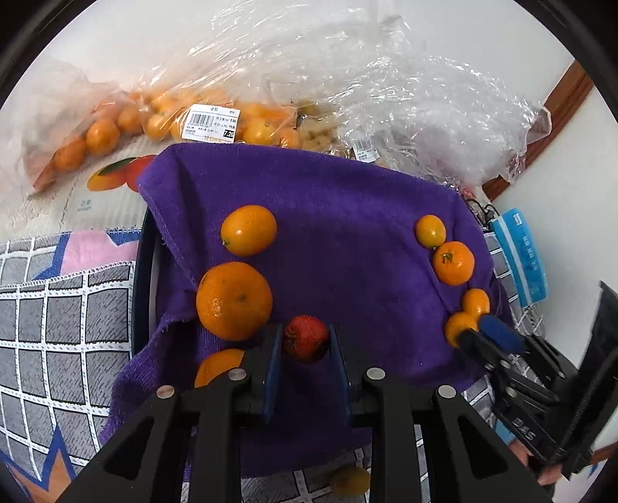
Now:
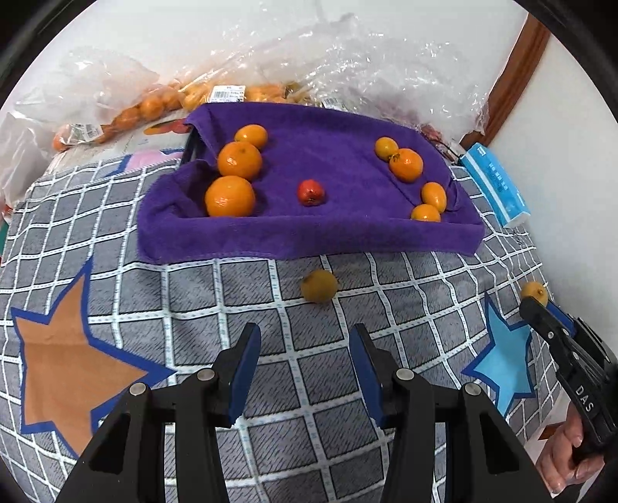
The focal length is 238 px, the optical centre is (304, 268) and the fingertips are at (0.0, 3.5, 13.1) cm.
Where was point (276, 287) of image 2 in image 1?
[302, 482]
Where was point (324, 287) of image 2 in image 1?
[359, 489]
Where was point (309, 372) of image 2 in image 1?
out of view
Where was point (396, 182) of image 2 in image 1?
[437, 285]
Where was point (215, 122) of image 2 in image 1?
[188, 184]
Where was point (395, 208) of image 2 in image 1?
[435, 334]
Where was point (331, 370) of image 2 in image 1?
out of view
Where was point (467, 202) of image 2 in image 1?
[505, 308]
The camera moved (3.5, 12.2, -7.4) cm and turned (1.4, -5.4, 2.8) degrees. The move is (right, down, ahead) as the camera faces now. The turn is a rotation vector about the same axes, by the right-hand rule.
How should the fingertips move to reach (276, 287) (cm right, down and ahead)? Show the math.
Match in image 1: (302, 482)
Lens distortion: too large to triangulate
Estimated depth ≈ 17.3 cm
Right of the camera = (x - centre x) * depth / focal length = (276 - 304) * 17.3 / 238 = -2.0 cm
Down from the camera = (y - centre y) * depth / focal length = (287 - 268) * 17.3 / 238 = 1.4 cm
From the fingertips = (right, down, depth) - fingertips = (-2.0, 1.4, 17.3) - (0.0, 3.5, 13.1) = (-2.0, -2.1, 4.2) cm
Would closing now pinch that exact spot? no
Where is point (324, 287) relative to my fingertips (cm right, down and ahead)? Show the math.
Match in image 1: (359, 489)
Lens distortion: too large to triangulate
Estimated depth ≈ 16.2 cm
Right of the camera = (x - centre x) * depth / focal length = (324 - 304) * 16.2 / 238 = 1.4 cm
Down from the camera = (y - centre y) * depth / focal length = (287 - 268) * 16.2 / 238 = 1.3 cm
From the fingertips = (right, down, depth) - fingertips = (1.4, 1.3, 16.2) - (0.0, 3.5, 13.1) = (1.4, -2.2, 3.1) cm
Would closing now pinch that exact spot? no
